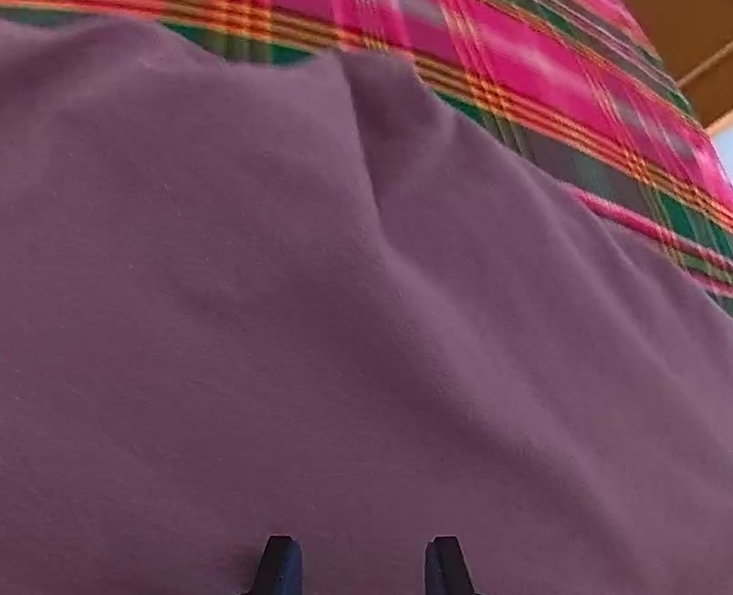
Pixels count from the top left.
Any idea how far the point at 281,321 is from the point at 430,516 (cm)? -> 7 centimeters
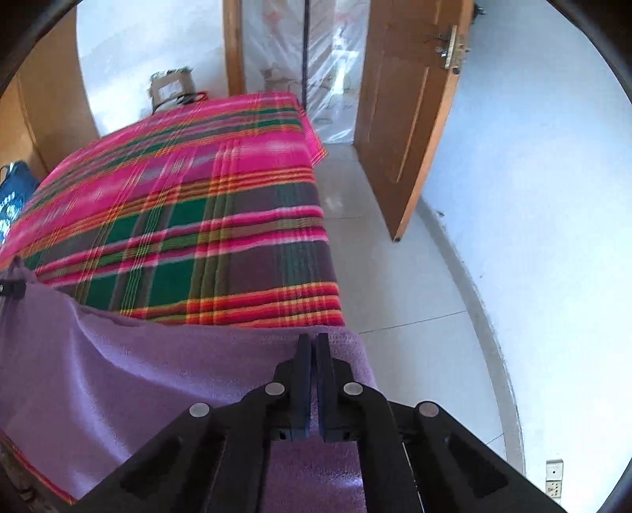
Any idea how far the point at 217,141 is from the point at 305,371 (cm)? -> 37 centimeters
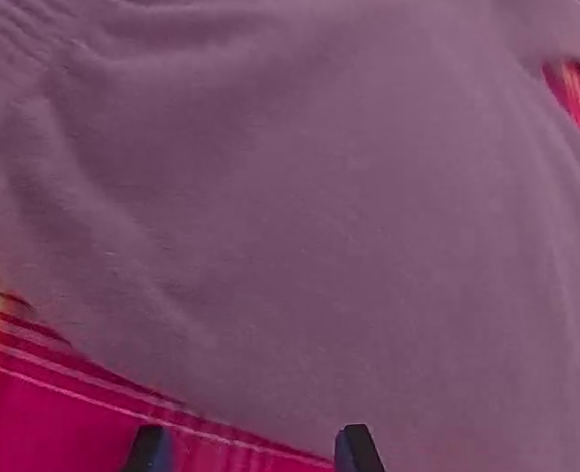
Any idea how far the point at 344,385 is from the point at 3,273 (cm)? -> 11 centimeters
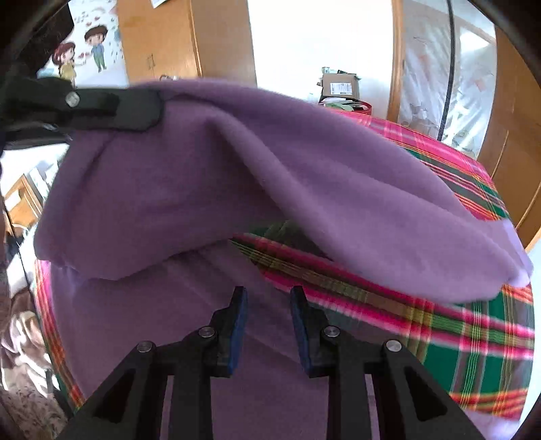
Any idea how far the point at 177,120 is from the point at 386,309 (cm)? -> 20 centimeters
